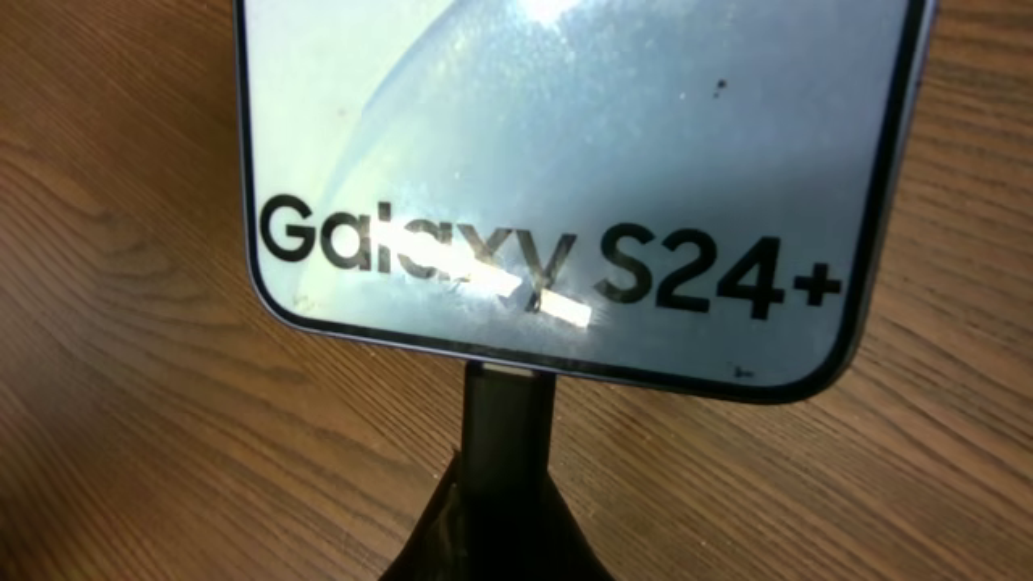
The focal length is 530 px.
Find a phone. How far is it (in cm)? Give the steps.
Location: (568, 183)
Edge pixels: (246, 201), (890, 201)
Apparent size = 890 - 246 = 644 px
Real size: about 7.4 cm
Distance from the camera = focal length * real size / apparent size = 530 * 7.4 / 644 = 6.1 cm
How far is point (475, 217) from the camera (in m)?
0.061
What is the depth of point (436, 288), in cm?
6.5
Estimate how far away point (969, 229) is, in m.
0.190
